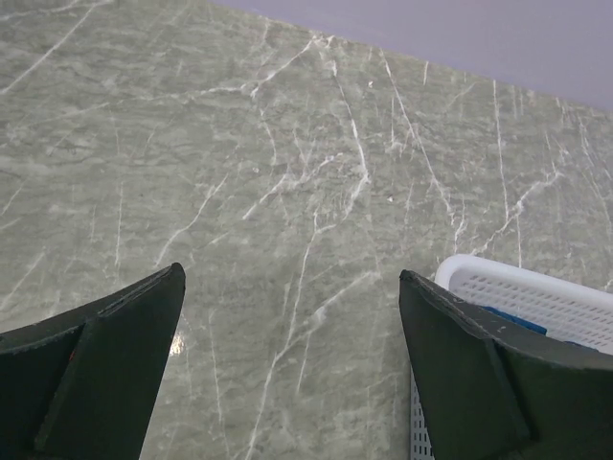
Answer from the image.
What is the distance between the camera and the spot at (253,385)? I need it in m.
0.342 metres.
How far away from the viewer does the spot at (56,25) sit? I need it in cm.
42.9 centimetres.
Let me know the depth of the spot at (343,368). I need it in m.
0.376 metres.
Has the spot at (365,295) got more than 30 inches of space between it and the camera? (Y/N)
N.
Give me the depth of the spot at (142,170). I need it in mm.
391 millimetres.
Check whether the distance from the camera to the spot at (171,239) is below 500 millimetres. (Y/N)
Y.
